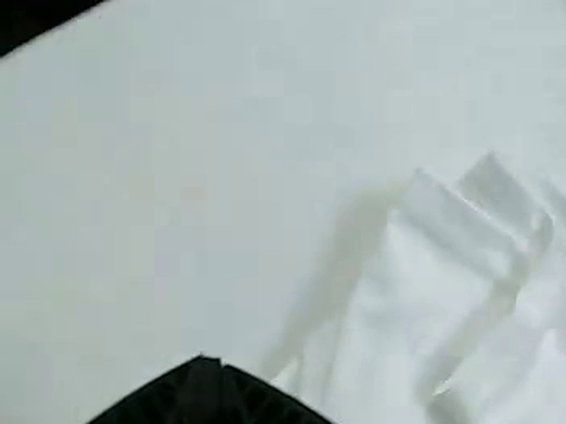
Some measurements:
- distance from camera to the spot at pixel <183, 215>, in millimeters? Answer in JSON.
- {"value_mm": 357}
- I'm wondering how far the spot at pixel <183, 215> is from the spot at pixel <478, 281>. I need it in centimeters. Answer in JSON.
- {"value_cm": 14.2}
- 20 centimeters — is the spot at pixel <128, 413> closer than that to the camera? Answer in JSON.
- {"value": true}
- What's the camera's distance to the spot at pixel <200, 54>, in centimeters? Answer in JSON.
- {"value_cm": 38.4}
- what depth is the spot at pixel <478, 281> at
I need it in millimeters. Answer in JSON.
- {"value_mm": 323}
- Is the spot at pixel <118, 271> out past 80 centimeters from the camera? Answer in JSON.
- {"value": false}
